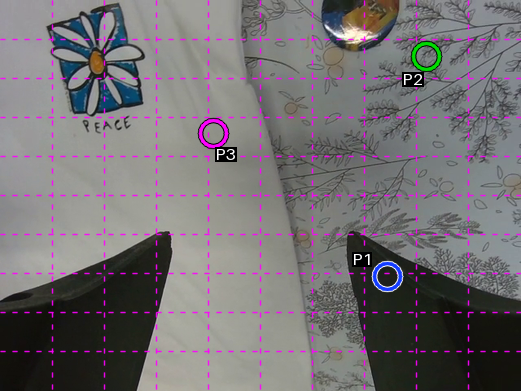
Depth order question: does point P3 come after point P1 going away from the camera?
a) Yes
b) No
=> a
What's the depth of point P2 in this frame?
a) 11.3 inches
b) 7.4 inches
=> b
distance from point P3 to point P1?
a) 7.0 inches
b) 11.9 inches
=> a
